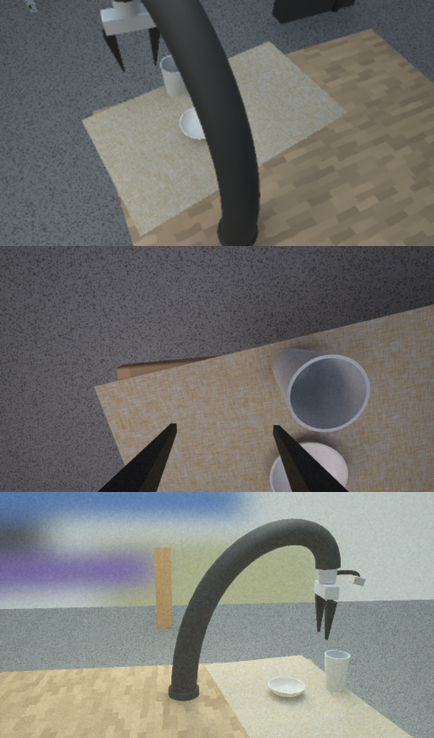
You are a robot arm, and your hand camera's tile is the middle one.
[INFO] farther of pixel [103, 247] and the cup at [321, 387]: pixel [103, 247]
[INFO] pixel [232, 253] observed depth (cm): 103.2
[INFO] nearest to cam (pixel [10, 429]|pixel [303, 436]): pixel [303, 436]
